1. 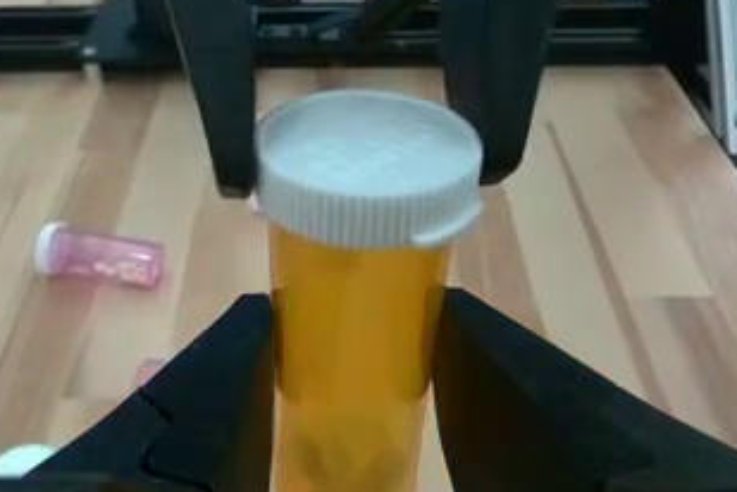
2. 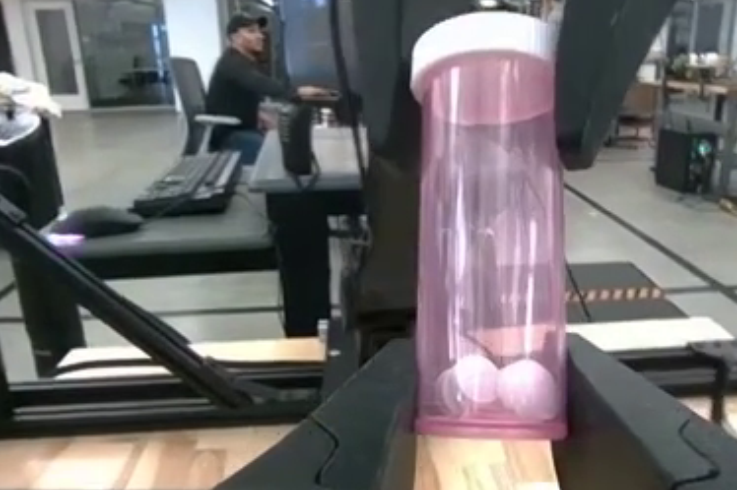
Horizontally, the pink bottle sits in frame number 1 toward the left.
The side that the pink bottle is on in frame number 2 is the right.
